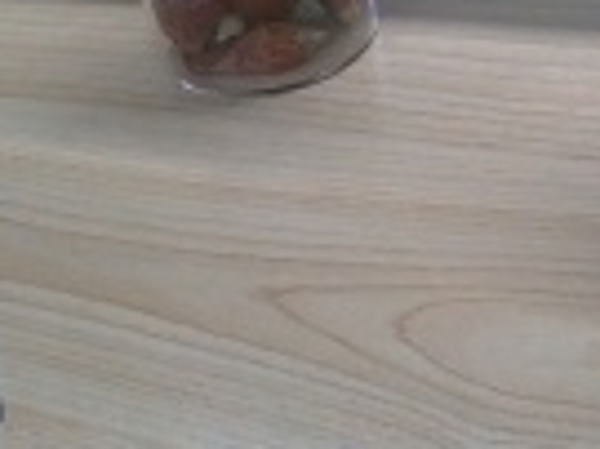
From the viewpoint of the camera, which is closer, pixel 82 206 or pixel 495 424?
pixel 495 424

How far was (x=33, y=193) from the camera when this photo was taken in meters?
0.253

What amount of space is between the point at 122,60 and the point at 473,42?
107 mm

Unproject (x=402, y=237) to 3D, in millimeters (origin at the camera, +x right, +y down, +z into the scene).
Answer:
(23, 3, 215)

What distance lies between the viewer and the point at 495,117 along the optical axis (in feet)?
0.797

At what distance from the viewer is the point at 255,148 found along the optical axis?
0.821ft

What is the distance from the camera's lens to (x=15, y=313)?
21.8 cm

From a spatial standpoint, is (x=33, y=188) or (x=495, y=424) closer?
(x=495, y=424)

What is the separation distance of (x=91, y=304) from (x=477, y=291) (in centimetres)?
8.5

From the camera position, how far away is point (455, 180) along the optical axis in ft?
0.745

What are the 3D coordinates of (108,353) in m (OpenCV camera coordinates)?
(-0.040, 0.027, 0.204)

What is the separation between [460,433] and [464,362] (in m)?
0.017

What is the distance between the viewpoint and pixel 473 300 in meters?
0.197

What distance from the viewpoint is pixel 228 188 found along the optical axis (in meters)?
0.239

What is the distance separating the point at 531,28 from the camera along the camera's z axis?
0.271 metres

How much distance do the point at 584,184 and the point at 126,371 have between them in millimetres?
109

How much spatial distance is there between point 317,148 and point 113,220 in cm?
5.4

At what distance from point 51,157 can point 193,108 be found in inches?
1.60

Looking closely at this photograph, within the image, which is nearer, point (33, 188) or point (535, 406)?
point (535, 406)

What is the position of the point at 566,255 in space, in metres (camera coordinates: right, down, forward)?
(0.056, 0.007, 0.201)

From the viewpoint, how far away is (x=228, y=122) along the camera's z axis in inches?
10.31
